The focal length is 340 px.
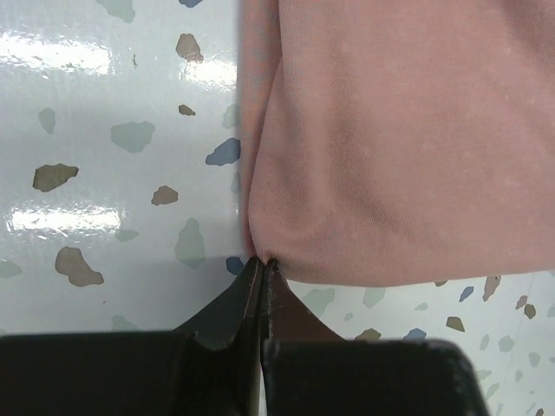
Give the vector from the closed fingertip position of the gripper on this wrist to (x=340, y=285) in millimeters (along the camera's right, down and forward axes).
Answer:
(37, 13, 20)

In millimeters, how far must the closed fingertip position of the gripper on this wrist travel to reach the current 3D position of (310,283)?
28

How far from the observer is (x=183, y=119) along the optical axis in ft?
0.420

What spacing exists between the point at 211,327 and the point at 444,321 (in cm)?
16.9

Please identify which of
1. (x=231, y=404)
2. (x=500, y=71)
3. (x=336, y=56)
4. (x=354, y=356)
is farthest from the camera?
(x=500, y=71)

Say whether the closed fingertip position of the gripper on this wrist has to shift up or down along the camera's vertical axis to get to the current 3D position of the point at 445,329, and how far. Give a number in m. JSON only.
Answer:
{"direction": "down", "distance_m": 0.046}

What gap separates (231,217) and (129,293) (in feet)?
0.171

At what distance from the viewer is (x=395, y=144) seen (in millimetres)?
148

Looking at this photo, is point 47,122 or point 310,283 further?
point 310,283

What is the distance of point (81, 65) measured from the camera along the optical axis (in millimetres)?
114

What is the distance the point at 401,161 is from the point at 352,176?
0.024 metres

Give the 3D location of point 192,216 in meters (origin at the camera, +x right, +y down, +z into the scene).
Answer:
(-0.037, 0.002, 0.138)

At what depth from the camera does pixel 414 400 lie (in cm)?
3.0

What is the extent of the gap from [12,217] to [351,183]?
0.424ft

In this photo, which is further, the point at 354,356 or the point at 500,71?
the point at 500,71

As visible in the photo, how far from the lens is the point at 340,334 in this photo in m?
0.176

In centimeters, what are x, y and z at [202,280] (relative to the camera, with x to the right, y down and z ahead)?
(-3.5, 3.0, 14.6)

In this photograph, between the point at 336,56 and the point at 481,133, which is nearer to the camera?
the point at 336,56

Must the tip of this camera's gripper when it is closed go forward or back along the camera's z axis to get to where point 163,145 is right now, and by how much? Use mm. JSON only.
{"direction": "back", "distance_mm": 20}

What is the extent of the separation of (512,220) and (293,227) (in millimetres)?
118

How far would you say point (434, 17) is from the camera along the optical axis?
0.469ft

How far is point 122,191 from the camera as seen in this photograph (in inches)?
5.02

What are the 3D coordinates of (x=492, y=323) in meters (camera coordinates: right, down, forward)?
(0.132, 0.071, 0.211)

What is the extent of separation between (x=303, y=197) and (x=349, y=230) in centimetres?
2.8

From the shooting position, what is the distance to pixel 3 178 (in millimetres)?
115

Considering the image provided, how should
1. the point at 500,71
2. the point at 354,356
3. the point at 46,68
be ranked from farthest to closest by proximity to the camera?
the point at 500,71 → the point at 46,68 → the point at 354,356

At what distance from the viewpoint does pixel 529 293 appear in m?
0.215
